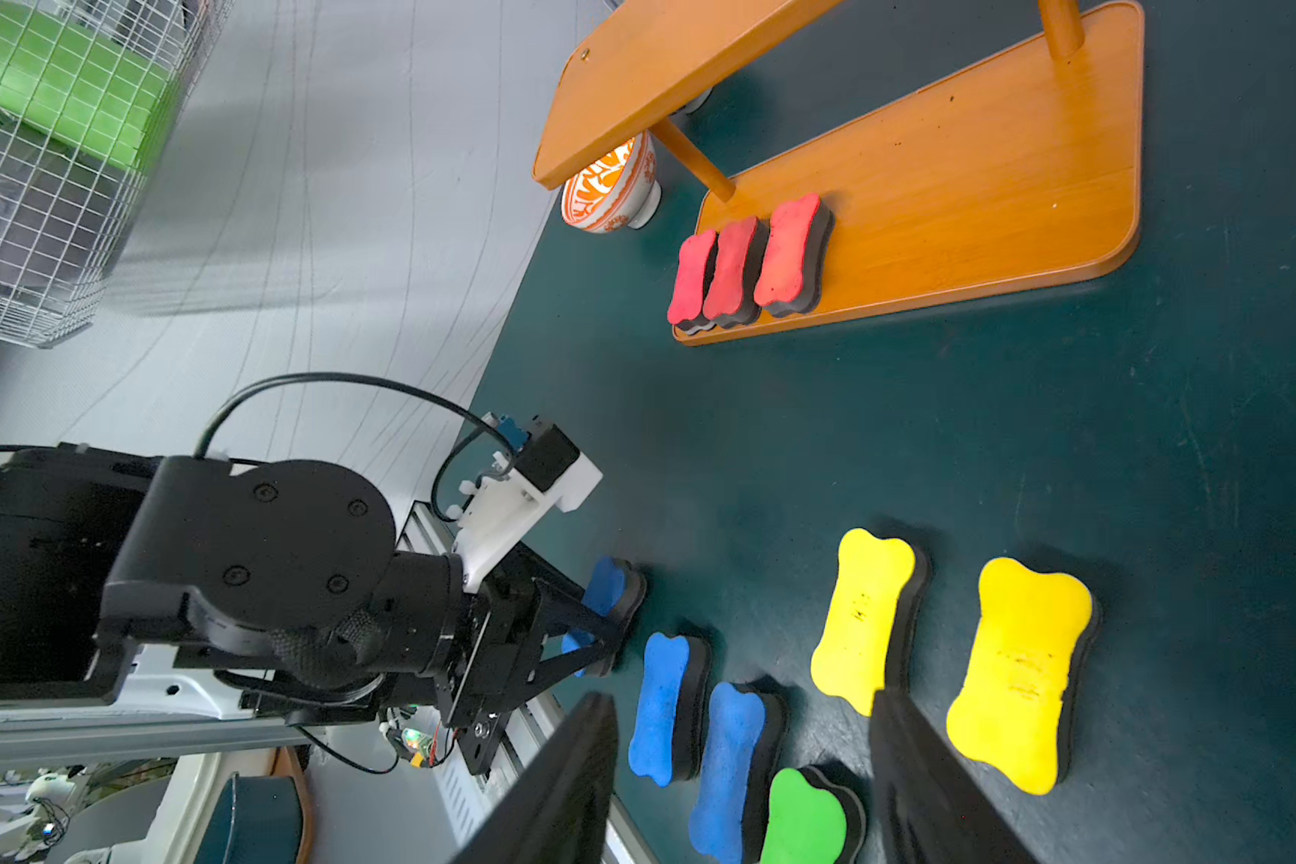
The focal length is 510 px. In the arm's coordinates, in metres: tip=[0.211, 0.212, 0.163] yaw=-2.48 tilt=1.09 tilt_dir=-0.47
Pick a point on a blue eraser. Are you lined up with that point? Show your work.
Blue eraser: at (607, 588)
Where the gripper would land if lowered vertically: (967, 727)
Gap right in the image ~ -0.215 m
Gap up in the image ~ 0.072 m
Image right, in the arm's axes = (cos(yaw), sin(yaw)) = (cos(-2.48), sin(-2.48)) = (-0.789, -0.614)
Image up, in the arm's axes = (-sin(yaw), cos(yaw)) = (0.614, -0.789)
Move = gap right * image right + gap up * image up = -0.215 * (-0.789, -0.614) + 0.072 * (0.614, -0.789) = (0.214, 0.075) m
Target = tip + move = (0.211, 0.212) + (0.214, 0.075) = (0.425, 0.287) m
Length of the move = sqrt(0.214**2 + 0.075**2) = 0.227 m
Lined up (within 0.02 m)? 0.227 >= 0.02, so no
